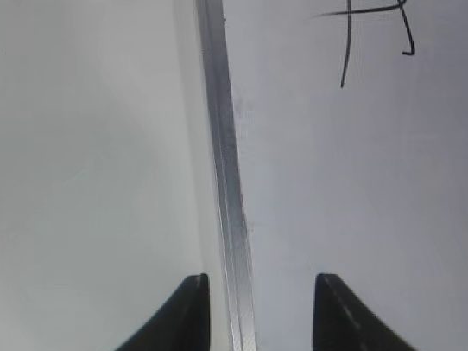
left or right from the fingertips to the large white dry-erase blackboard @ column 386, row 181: Right.
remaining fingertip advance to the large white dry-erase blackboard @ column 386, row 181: 210 mm.
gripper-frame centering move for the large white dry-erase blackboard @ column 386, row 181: Right 97 mm, then down 33 mm.
